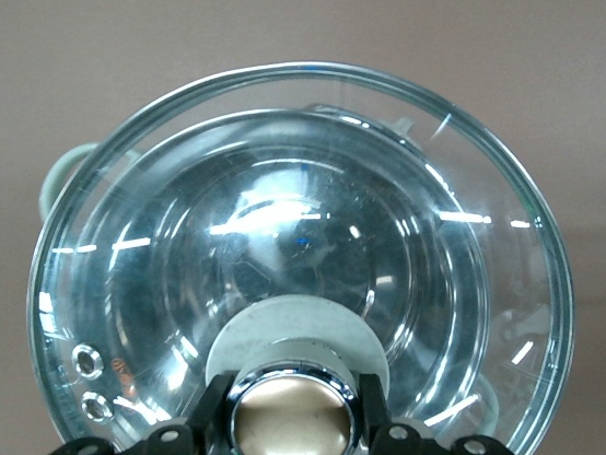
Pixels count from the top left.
Prompt: Tell me the distance from the viewpoint to the spot at pixel (548, 98). Use cm.
Response: 35.6

Prompt: Tell me the distance from the viewpoint to the spot at pixel (220, 298). Use cm.
Response: 20.7

Prompt: Tell me the distance from the viewpoint to the spot at pixel (534, 275). Use cm.
Response: 18.9

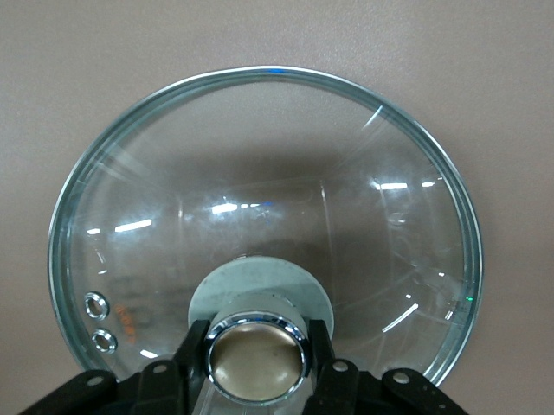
Prompt: Tell me the distance from the viewpoint to the spot at pixel (363, 156). Use cm.
Response: 17.3

Prompt: Tell me the distance from the viewpoint to the spot at pixel (534, 245). Use cm.
Response: 18.6

Prompt: Tell me the distance from the viewpoint to the spot at pixel (57, 82). Use cm.
Response: 17.5

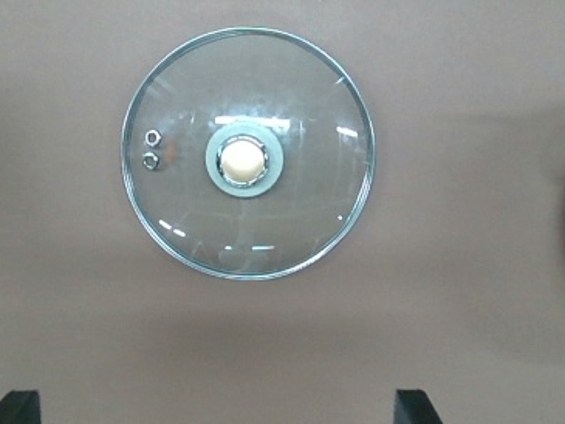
Prompt: Tell me the distance from the viewpoint to the spot at pixel (102, 376). Use cm.
Response: 59.8

Prompt: Tell me the distance from the viewpoint to the spot at pixel (414, 304). Use cm.
Response: 59.3

Prompt: Tell me the distance from the viewpoint to the spot at pixel (403, 307). Use cm.
Response: 59.4

